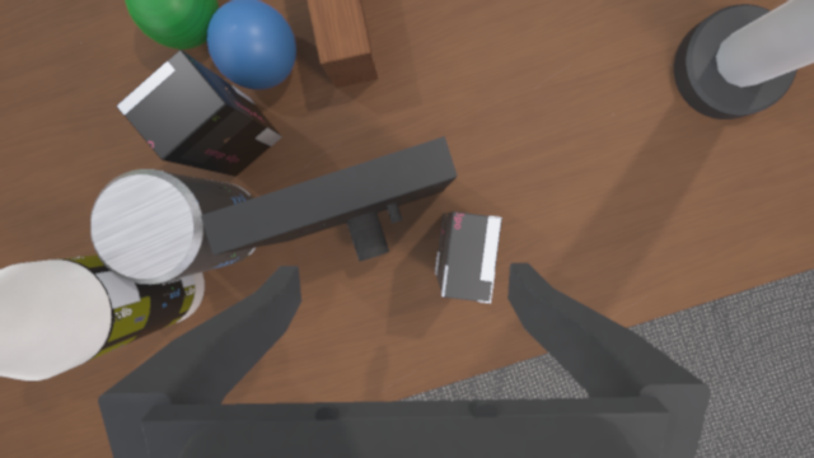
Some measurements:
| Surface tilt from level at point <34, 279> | 60° |
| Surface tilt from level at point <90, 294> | 90° |
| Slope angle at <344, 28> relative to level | 0° |
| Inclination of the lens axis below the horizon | 88° |
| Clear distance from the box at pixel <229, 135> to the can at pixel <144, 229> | 0.7 centimeters |
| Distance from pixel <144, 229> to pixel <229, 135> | 8.6 centimeters |
